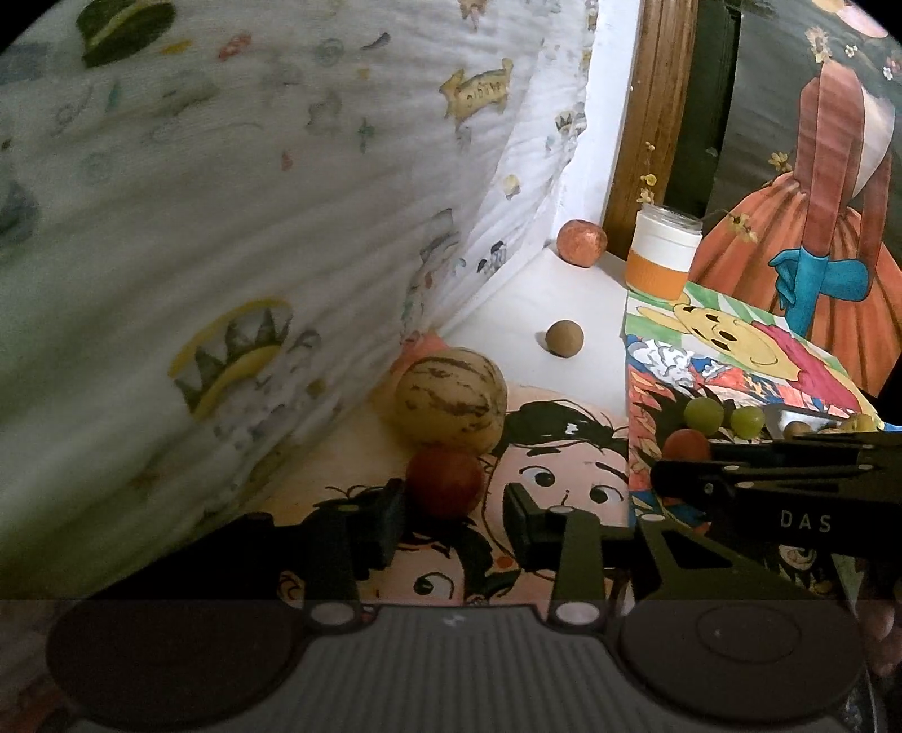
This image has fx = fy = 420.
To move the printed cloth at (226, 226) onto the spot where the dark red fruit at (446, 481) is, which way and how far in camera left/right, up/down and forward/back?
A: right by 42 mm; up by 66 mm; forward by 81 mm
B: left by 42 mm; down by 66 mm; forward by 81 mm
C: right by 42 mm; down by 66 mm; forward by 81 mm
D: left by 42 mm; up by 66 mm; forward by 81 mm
C

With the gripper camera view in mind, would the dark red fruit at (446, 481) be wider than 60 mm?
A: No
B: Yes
A

